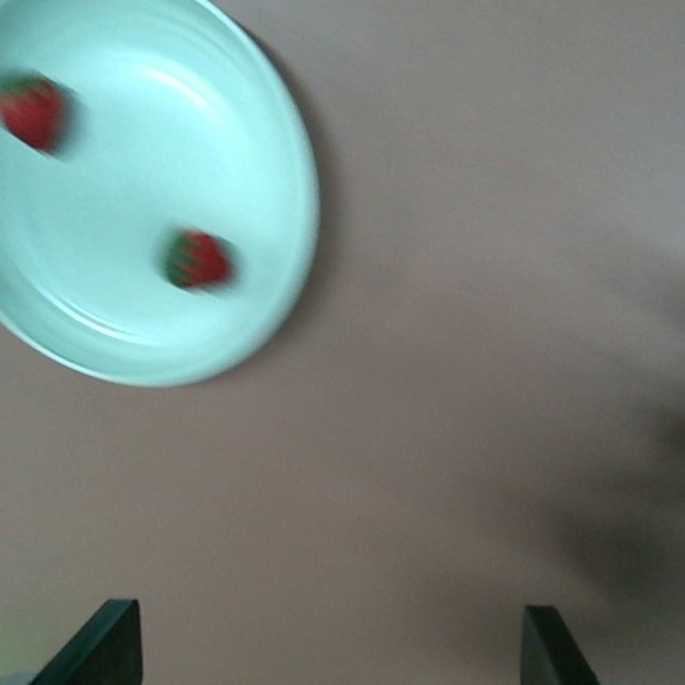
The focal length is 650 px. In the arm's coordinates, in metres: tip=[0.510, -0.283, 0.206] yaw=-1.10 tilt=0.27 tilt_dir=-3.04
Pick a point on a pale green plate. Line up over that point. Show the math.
Pale green plate: at (259, 114)
Where the gripper would land: (391, 381)
Gap right in the picture ≈ -0.062 m
Gap up in the picture ≈ 0.138 m
Picture right, in the arm's axes = (cos(yaw), sin(yaw)) = (cos(-1.10), sin(-1.10)) = (0.454, -0.891)
Picture up, in the arm's axes = (-sin(yaw), cos(yaw)) = (0.891, 0.454)
Move = gap right * picture right + gap up * picture up = -0.062 * (0.454, -0.891) + 0.138 * (0.891, 0.454) = (0.095, 0.118) m
Goal = tip + move = (0.510, -0.283) + (0.095, 0.118) = (0.605, -0.165) m
Length of the move = sqrt(0.095^2 + 0.118^2) = 0.151 m
Already lined up (within 0.02 m)? 0.151 >= 0.02, so no
